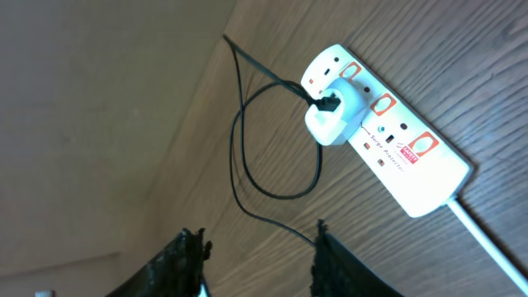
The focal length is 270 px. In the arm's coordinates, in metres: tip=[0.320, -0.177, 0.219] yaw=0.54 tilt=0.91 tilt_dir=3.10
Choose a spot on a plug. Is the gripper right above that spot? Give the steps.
Plug: at (336, 112)
Spot straight below the gripper: (434, 191)
Offset right in the picture: about -0.077 m
Offset up in the picture: about 0.075 m
Picture right, in the arm's axes = (cos(yaw), sin(yaw)) = (cos(0.54), sin(0.54)) = (0.858, 0.514)
Picture up, in the arm's axes = (-sin(yaw), cos(yaw)) = (-0.514, 0.858)
Move = offset right * picture right + offset up * picture up = -0.077 * (0.858, 0.514) + 0.075 * (-0.514, 0.858) = (-0.105, 0.025) m
Goal = tip + move = (0.320, -0.177) + (-0.105, 0.025) = (0.215, -0.152) m
Length of the move = sqrt((-0.105)^2 + 0.025^2) = 0.108 m
Lined up (within 0.02 m)? 0.108 >= 0.02, so no
